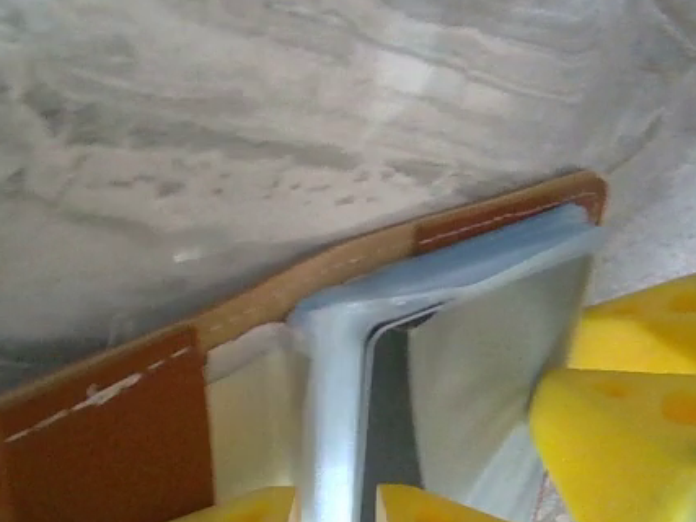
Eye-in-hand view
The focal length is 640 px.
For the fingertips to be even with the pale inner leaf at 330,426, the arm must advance 0.006 m.
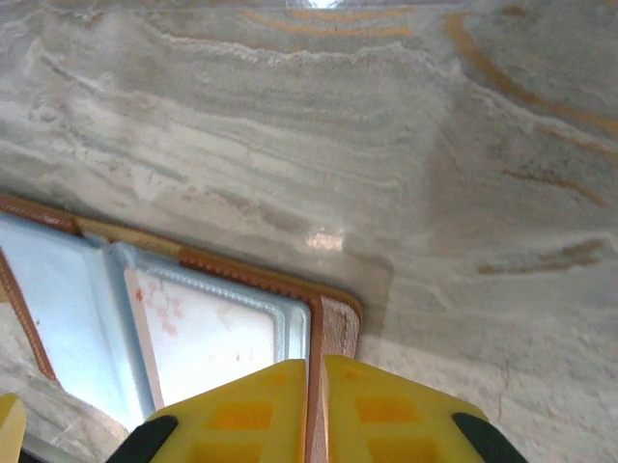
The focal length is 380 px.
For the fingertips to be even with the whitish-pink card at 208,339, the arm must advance 0.023 m.
